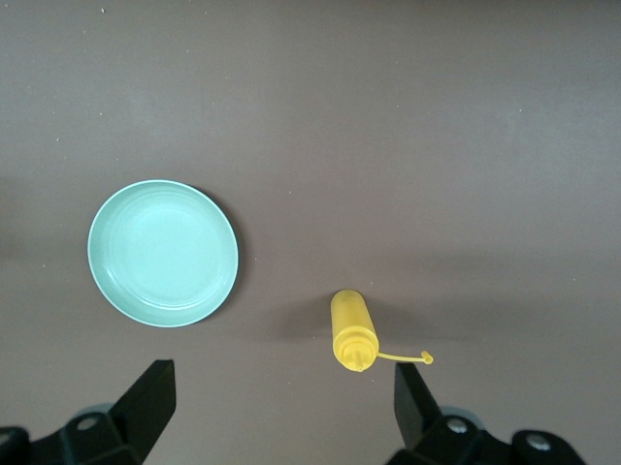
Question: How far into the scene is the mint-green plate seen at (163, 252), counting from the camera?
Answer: 50.7 cm.

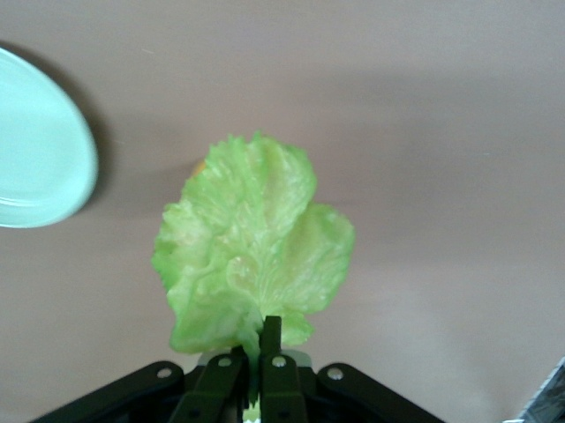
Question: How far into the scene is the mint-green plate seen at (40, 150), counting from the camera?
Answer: 36.5 cm.

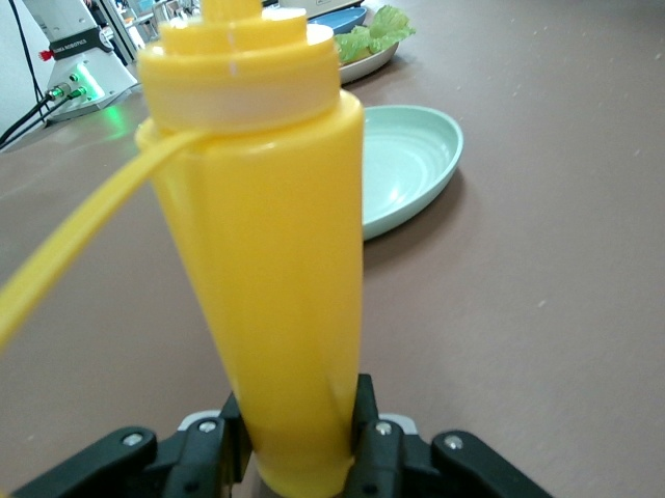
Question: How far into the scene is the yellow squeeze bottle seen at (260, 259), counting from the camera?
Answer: 8.6 cm.

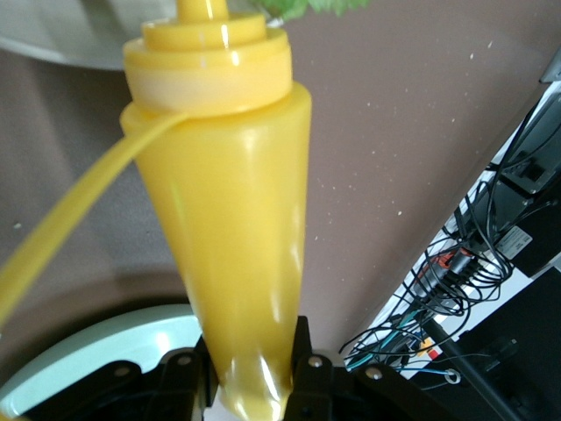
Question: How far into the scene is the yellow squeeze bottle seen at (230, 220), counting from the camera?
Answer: 7.5 cm.

